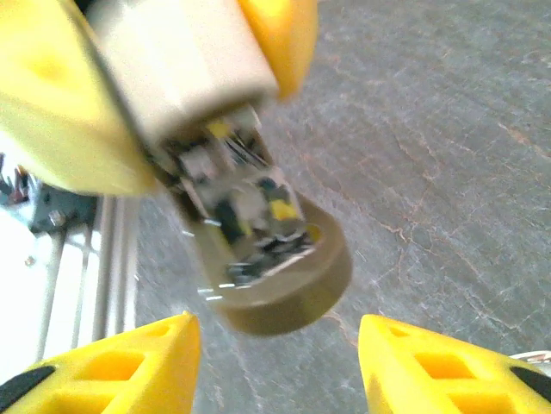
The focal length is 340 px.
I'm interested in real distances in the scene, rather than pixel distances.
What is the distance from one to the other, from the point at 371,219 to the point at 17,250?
1.198 ft

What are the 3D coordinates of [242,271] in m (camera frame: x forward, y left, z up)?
(0.061, 0.007, -0.012)

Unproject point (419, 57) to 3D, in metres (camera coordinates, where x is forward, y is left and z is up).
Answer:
(0.426, -0.179, 0.187)

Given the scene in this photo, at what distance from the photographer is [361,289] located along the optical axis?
269 millimetres

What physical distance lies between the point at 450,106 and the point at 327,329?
0.28 m

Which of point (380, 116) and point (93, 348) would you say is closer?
point (93, 348)

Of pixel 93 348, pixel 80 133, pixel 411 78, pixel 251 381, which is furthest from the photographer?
pixel 411 78

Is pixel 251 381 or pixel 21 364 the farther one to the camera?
pixel 21 364

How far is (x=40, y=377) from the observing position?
60mm

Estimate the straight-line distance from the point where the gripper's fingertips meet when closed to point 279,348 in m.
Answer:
0.18

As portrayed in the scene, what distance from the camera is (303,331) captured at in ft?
0.85

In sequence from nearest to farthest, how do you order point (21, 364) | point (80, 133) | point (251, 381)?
point (80, 133), point (251, 381), point (21, 364)

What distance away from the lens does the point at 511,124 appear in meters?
0.34

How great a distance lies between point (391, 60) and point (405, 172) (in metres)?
0.19

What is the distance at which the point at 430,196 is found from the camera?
1.007 ft

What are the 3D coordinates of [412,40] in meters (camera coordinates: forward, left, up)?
(0.448, -0.180, 0.219)

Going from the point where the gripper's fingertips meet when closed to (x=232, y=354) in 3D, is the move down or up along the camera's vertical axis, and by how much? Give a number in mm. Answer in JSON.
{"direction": "down", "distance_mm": 80}

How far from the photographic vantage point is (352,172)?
338 mm

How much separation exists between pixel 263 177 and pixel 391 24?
20.22 inches

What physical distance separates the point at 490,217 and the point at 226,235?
0.29 m

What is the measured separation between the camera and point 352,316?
0.846 feet

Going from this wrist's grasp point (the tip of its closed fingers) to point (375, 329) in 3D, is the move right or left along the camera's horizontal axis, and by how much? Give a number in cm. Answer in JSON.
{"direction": "right", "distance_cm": 2.2}

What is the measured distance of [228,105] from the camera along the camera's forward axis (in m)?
0.04

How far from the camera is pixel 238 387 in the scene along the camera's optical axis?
0.796 feet

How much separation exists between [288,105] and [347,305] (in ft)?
0.83

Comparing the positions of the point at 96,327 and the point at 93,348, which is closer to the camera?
the point at 93,348

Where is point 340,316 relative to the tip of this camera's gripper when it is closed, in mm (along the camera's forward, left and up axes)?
(166, -47, -51)
